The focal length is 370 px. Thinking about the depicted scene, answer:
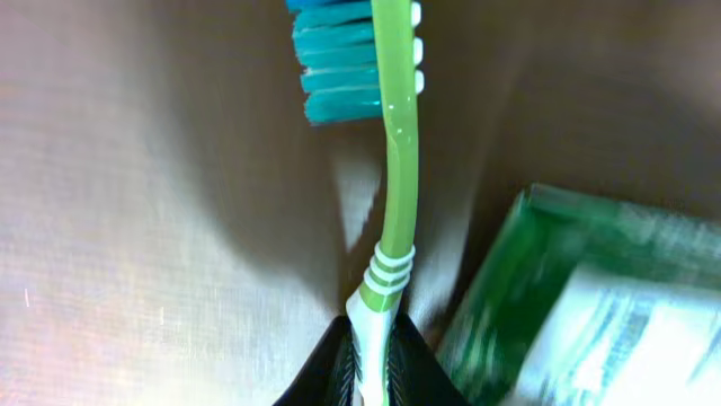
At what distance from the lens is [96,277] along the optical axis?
0.089 meters

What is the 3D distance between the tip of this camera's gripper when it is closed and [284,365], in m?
0.030

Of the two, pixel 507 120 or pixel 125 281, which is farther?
pixel 125 281

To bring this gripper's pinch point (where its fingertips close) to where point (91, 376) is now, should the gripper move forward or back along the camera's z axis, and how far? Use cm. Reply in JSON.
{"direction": "forward", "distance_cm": 1.8}

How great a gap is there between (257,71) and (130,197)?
0.040 m

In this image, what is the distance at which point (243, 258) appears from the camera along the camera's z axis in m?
0.085

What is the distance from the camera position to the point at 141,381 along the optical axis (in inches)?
4.51

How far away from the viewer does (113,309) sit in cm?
9.5

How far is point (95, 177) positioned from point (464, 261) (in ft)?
0.264

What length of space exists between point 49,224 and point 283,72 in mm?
65

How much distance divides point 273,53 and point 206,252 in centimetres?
4.8

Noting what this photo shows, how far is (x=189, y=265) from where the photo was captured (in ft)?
0.283

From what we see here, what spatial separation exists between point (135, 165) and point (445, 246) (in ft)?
0.218

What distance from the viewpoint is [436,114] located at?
6.5cm

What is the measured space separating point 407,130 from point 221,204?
1.64 inches

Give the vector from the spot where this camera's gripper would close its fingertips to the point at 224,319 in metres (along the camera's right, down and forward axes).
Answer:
(-0.036, -0.003, 0.002)

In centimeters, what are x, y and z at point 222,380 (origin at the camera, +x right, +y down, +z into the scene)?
(-4.4, 5.5, 11.4)

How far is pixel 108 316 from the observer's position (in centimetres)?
9.7

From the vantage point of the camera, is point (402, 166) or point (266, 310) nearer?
point (402, 166)

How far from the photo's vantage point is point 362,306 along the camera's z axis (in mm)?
85

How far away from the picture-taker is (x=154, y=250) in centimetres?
8.4

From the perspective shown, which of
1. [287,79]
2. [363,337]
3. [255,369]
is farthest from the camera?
[255,369]

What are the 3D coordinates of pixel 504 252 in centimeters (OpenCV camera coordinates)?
(2.8, 1.0, 7.4)

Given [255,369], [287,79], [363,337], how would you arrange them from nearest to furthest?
1. [287,79]
2. [363,337]
3. [255,369]

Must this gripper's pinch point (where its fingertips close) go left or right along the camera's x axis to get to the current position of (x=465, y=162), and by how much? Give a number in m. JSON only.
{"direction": "right", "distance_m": 0.021}

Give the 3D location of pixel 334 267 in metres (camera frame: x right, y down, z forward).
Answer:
(-0.007, 0.015, 0.086)
